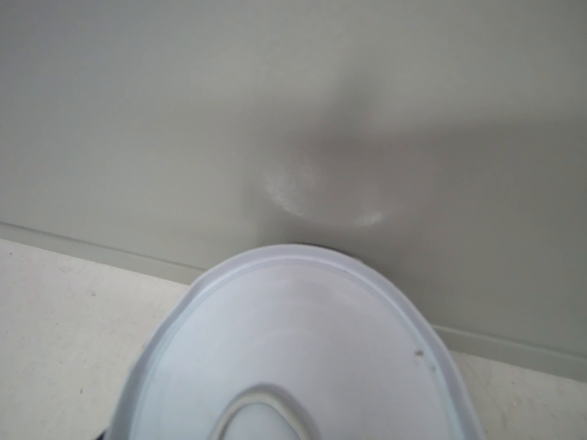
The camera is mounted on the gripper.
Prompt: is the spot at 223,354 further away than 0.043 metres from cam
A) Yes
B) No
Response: A

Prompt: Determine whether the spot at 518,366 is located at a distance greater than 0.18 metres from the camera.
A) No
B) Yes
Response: A

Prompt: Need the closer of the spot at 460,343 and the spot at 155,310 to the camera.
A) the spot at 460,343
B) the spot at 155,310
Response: A

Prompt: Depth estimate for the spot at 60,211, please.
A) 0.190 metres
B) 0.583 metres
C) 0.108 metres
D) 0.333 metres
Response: C

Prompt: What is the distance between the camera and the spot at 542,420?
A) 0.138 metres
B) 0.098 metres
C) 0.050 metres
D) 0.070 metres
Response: B

